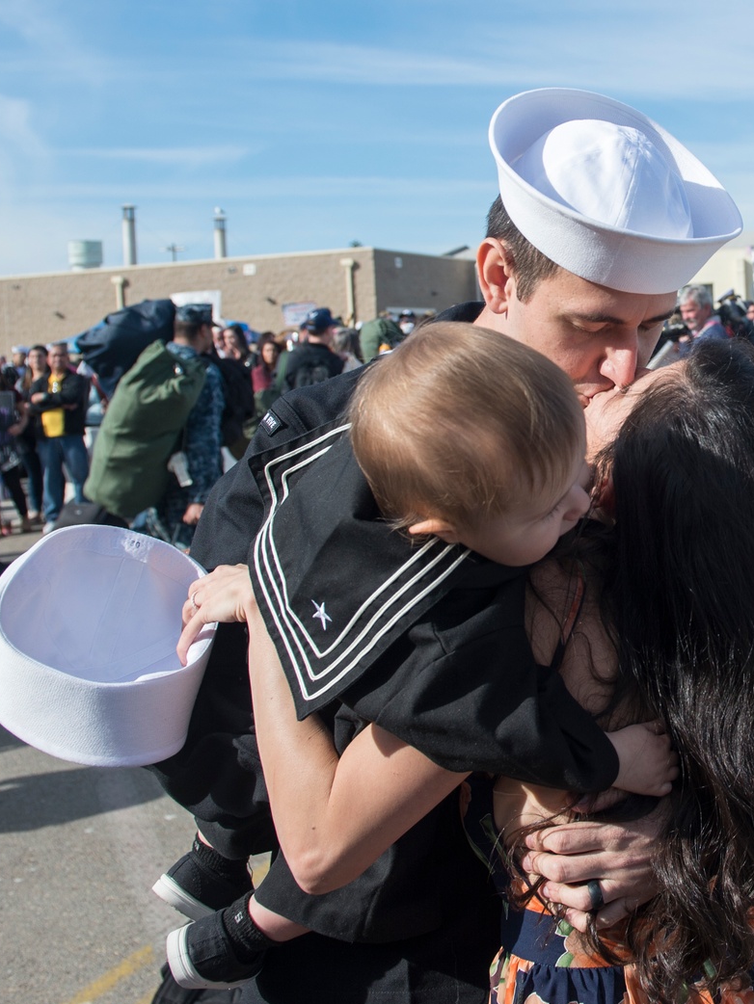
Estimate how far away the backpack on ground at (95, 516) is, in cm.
538.7
